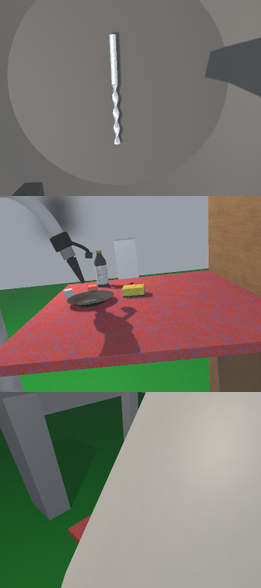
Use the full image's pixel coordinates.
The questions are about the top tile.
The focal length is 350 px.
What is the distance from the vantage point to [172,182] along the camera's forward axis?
19.0 centimetres

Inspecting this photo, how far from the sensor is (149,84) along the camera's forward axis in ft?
0.600

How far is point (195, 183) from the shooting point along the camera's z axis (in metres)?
0.188

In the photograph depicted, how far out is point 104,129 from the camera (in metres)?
0.185

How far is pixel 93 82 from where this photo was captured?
7.13 inches

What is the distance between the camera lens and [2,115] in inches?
7.03

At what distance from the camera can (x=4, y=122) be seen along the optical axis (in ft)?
0.588

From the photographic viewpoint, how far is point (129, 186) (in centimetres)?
19.0
